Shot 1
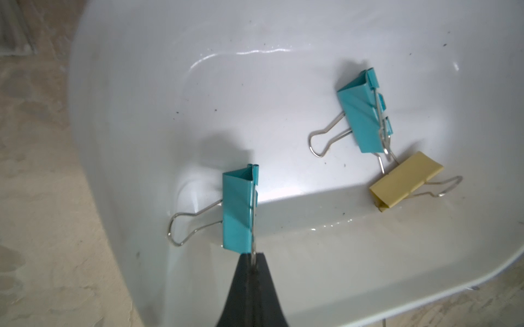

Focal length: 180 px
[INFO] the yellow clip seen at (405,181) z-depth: 148 mm.
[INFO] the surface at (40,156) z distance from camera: 104 mm.
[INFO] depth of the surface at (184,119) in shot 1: 111 mm.
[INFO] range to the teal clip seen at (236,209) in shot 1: 120 mm.
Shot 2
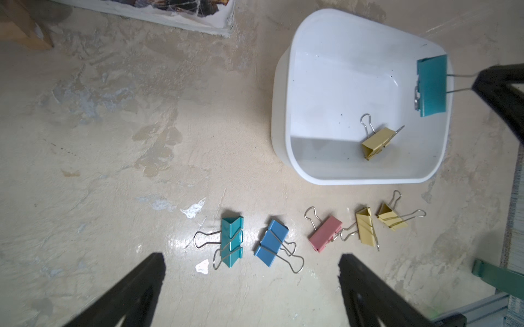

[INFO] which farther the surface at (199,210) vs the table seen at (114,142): The surface at (199,210).
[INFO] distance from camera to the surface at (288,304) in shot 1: 115 mm.
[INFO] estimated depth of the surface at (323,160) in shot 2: 259 mm.
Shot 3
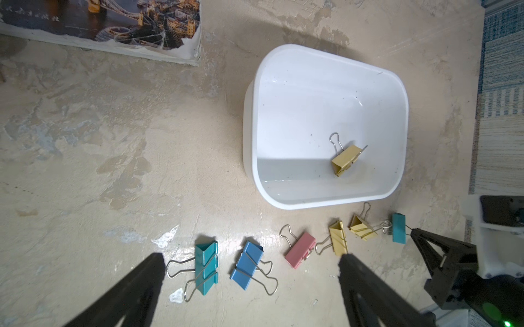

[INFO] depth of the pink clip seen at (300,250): 269 mm.
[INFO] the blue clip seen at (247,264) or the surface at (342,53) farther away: The surface at (342,53).
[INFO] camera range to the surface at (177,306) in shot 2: 216 mm.
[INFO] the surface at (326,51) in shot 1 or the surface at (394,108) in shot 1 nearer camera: The surface at (326,51) in shot 1.
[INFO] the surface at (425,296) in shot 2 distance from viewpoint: 376 mm.
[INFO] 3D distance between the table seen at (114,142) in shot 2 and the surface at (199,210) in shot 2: 110 mm.
